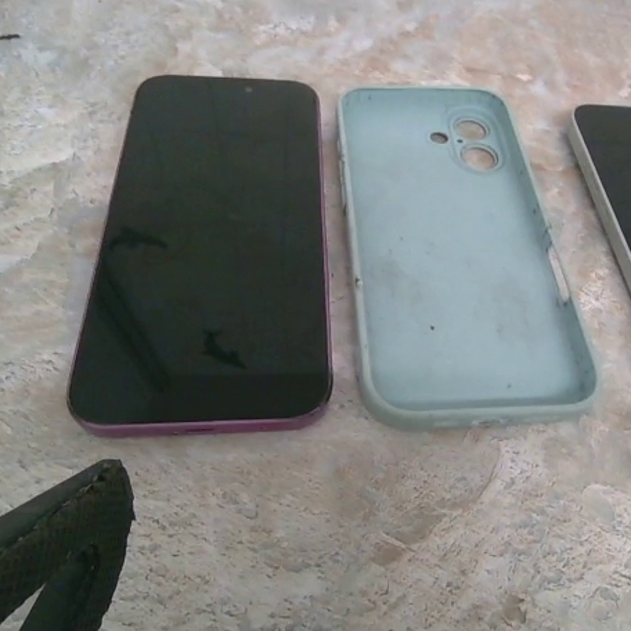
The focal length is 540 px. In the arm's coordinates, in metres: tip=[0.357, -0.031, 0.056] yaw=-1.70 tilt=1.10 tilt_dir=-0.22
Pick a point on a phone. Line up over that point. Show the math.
Phone: at (205, 334)
Going straight down, the gripper lands at: (357, 548)
Offset right in the image ≈ -0.047 m
Offset up in the image ≈ 0.055 m
Image right, in the arm's axes = (cos(yaw), sin(yaw)) = (cos(-1.70), sin(-1.70)) = (-0.129, -0.992)
Image up, in the arm's axes = (-sin(yaw), cos(yaw)) = (0.992, -0.129)
Move = offset right * image right + offset up * image up = -0.047 * (-0.129, -0.992) + 0.055 * (0.992, -0.129) = (0.061, 0.040) m
New position = tip + move = (0.357, -0.031) + (0.061, 0.040) = (0.418, 0.009) m
Length of the move = sqrt(0.061^2 + 0.040^2) = 0.073 m
Already lined up (within 0.02 m)? 0.073 >= 0.02, so no
